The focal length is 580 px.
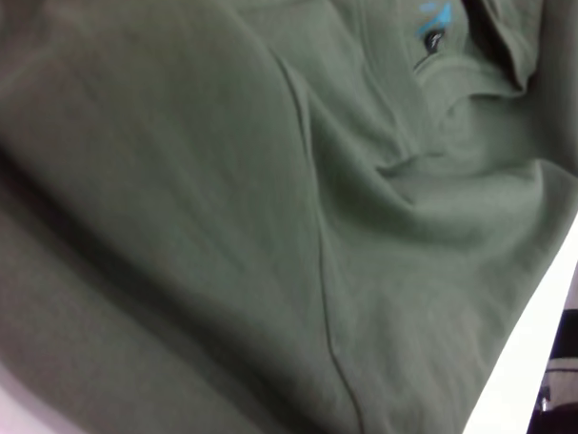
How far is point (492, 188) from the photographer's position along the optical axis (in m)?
0.317

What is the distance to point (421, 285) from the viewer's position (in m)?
0.251

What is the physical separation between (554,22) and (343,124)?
0.334 metres

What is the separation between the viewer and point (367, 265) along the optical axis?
0.229m

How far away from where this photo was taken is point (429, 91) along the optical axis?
336 mm

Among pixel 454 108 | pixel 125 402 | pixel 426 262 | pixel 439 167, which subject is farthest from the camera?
pixel 454 108

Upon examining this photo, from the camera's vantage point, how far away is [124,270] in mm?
152

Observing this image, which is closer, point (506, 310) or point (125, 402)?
point (125, 402)

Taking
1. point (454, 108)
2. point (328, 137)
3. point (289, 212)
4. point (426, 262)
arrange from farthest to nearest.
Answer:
1. point (454, 108)
2. point (426, 262)
3. point (328, 137)
4. point (289, 212)

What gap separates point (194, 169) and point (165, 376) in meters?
0.056

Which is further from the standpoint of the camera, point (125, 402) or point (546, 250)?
point (546, 250)

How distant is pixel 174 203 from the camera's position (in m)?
0.151

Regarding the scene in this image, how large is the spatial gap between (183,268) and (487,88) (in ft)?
1.053

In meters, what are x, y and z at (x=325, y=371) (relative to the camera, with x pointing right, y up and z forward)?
(0.011, -0.048, 0.180)

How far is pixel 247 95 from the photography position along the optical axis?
6.52 inches

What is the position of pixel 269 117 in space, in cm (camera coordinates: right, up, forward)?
(-0.6, 2.9, 17.1)

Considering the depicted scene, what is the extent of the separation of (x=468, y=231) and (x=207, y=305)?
17.3cm

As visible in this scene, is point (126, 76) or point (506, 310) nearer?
point (126, 76)

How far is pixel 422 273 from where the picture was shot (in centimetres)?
25.5

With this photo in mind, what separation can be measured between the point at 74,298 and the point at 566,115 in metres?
0.392

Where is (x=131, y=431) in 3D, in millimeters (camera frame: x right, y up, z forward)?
(-39, -53, 144)

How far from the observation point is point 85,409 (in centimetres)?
14.0

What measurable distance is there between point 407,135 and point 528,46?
245mm
